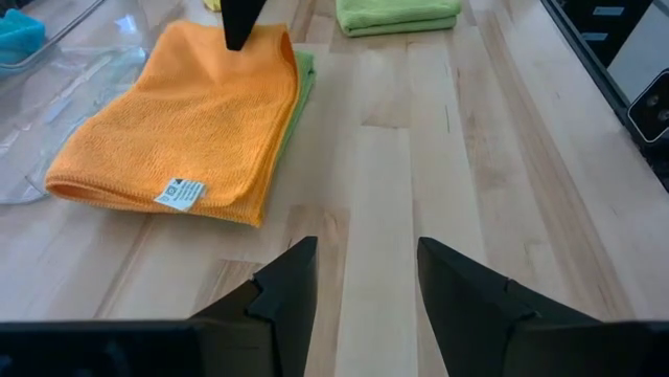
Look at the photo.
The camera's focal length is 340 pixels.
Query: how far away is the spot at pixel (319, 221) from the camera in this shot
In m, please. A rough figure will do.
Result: Approximately 0.23 m.
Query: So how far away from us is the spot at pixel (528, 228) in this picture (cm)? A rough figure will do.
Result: Approximately 23 cm.
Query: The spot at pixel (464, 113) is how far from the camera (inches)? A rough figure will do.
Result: Approximately 12 in.
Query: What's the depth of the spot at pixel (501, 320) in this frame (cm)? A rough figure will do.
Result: Approximately 6 cm.
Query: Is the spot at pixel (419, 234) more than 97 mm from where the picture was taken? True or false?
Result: True.
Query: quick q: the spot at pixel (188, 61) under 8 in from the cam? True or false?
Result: False.
